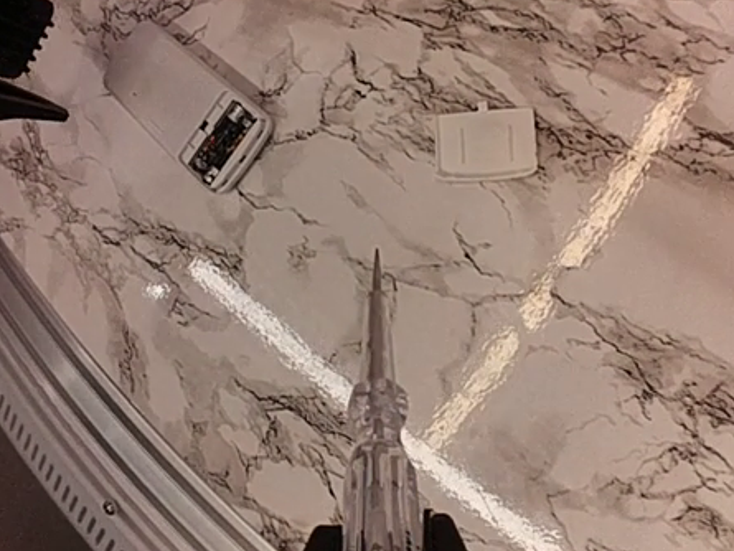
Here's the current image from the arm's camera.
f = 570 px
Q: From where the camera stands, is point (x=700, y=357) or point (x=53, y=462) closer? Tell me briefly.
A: Point (x=700, y=357), I think.
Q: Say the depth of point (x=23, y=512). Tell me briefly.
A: 37.8 cm or so.
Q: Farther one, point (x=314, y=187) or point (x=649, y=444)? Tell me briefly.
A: Farther: point (x=314, y=187)
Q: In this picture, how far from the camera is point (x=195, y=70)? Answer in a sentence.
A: That's 30.5 cm.
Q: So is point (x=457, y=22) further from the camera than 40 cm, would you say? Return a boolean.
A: False
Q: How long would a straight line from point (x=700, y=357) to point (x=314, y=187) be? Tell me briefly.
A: Somewhere around 20.9 cm.
